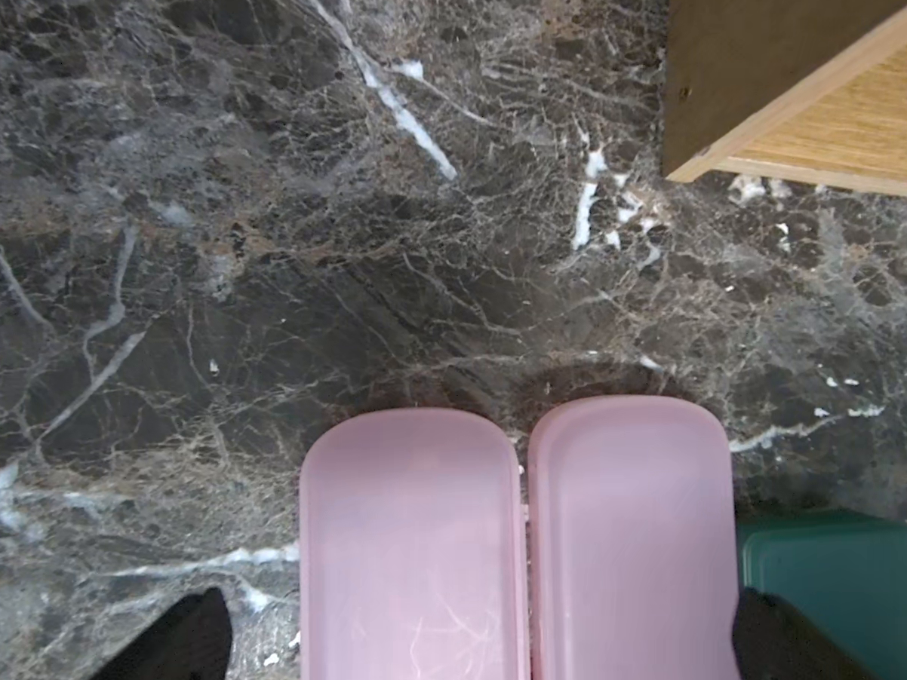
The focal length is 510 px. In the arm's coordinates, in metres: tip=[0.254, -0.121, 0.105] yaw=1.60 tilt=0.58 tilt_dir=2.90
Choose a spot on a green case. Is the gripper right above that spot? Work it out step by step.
Green case: pixel (832, 559)
Where the gripper would land: (452, 514)
Offset right in the picture ≈ 0.135 m
Offset up in the picture ≈ -0.018 m
Picture right, in the arm's axes = (cos(yaw), sin(yaw)) = (cos(1.60), sin(1.60)) = (-0.029, 1.000)
Picture up, in the arm's axes = (-sin(yaw), cos(yaw)) = (-1.000, -0.029)
Move = offset right * picture right + offset up * picture up = 0.135 * (-0.029, 1.000) + (-0.018) * (-1.000, -0.029) = (0.014, 0.136) m
Target = tip + move = (0.254, -0.121) + (0.014, 0.136) = (0.268, 0.015) m
Length of the move = sqrt(0.014^2 + 0.136^2) = 0.137 m
Lined up (within 0.02 m)? 0.137 >= 0.02, so no
